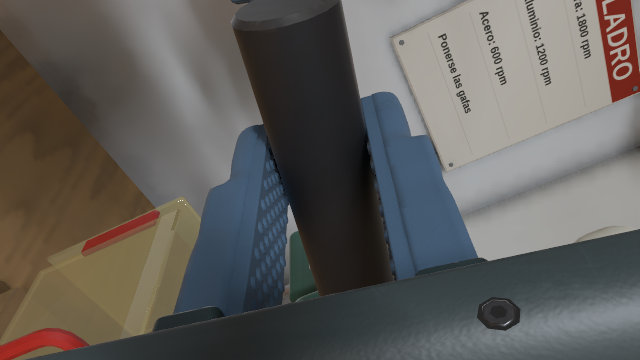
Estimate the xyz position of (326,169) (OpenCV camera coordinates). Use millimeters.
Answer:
(2, -3, 125)

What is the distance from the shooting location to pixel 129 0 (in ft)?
2.029

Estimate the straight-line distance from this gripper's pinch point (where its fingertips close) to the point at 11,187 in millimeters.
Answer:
449

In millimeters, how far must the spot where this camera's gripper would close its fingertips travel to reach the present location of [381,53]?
550

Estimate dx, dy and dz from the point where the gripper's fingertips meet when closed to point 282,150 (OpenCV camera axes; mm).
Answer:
(-10, 6, -27)

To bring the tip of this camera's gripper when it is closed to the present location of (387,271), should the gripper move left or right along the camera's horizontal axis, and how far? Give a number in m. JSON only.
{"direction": "right", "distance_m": 0.020}

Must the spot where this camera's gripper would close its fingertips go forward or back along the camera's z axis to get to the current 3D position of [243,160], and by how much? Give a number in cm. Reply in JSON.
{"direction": "back", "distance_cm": 2.0}

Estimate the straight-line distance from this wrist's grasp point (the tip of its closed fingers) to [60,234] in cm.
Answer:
46.2

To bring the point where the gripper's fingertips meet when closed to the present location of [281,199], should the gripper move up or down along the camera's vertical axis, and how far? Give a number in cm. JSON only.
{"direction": "down", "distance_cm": 1.8}

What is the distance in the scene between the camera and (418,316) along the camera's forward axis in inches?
2.38

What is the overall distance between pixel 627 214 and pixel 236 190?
73.2 cm

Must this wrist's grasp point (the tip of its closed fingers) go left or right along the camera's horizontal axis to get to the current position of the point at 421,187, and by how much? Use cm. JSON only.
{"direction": "right", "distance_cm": 2.0}

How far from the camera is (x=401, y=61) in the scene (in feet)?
2.212

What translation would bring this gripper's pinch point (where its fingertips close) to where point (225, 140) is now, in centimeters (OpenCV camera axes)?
(-14.0, -4.5, 58.4)

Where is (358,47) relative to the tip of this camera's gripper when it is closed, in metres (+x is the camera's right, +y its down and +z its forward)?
(0.050, -0.164, 0.514)

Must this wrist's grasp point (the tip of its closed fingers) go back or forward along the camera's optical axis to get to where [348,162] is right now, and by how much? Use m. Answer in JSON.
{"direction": "back", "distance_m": 0.026}

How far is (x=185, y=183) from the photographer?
77.5cm

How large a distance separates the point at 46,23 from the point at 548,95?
68.1cm

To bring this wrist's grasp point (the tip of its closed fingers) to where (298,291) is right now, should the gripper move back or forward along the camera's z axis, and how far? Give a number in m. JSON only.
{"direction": "forward", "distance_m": 0.155}

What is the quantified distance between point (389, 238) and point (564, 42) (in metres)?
0.686
